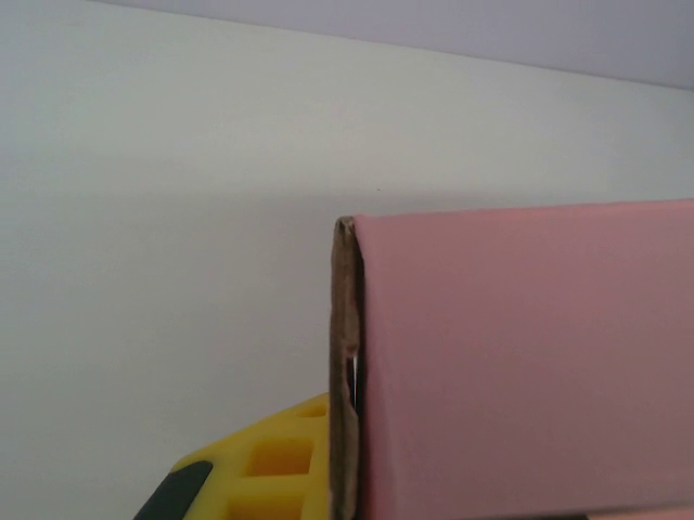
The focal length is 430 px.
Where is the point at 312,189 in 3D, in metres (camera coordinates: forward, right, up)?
(0.310, -0.022, 0.052)

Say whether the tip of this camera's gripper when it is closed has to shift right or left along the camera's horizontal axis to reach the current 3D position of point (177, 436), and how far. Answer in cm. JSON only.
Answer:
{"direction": "left", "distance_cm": 7.9}

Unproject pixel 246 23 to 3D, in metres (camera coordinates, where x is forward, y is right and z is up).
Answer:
(0.419, -0.096, 0.235)

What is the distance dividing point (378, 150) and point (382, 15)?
0.20 meters

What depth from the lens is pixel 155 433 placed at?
194mm

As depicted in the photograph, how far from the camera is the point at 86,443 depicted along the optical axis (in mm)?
185

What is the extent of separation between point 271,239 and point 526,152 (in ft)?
0.93

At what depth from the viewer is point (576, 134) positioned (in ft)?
1.52

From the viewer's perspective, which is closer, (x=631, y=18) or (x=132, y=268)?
(x=132, y=268)

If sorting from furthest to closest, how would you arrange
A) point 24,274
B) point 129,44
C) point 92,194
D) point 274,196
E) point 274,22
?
1. point 274,22
2. point 129,44
3. point 274,196
4. point 92,194
5. point 24,274

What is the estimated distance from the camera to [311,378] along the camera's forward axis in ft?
0.75

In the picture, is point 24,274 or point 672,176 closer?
point 24,274

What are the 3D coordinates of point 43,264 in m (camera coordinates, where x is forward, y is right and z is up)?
(0.225, -0.160, -0.003)

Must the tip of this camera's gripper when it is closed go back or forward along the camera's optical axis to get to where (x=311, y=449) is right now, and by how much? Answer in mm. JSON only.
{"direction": "back", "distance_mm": 22}

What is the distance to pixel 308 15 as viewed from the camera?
1.440 ft

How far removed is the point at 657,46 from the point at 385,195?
0.49 metres

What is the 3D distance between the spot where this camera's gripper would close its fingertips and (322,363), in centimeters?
14.3

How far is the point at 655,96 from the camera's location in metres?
0.59

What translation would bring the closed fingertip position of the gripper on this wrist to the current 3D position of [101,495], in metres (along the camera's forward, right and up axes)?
(0.083, -0.103, -0.064)

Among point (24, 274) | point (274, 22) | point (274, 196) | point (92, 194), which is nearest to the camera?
point (24, 274)

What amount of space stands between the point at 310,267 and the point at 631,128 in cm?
47.1

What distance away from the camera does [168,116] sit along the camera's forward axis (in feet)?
1.03

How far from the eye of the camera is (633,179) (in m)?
0.44

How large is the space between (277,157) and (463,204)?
15.3 cm

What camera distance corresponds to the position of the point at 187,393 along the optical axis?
20.7cm

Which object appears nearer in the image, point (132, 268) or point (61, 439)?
point (61, 439)

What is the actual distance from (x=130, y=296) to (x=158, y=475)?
9.3 cm
